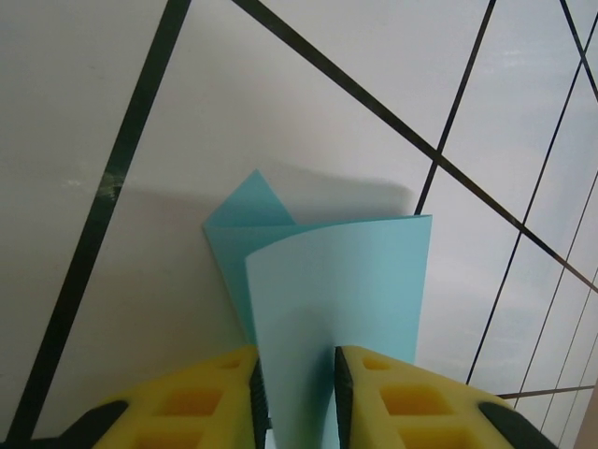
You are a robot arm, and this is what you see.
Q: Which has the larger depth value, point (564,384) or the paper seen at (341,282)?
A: point (564,384)
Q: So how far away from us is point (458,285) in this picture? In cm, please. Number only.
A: 16.8
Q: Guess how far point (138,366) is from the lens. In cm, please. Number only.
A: 8.1
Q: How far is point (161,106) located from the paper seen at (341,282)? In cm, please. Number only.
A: 6.0
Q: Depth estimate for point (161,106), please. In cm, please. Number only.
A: 7.3
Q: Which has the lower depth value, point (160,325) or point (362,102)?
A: point (160,325)
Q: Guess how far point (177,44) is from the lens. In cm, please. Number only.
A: 7.2
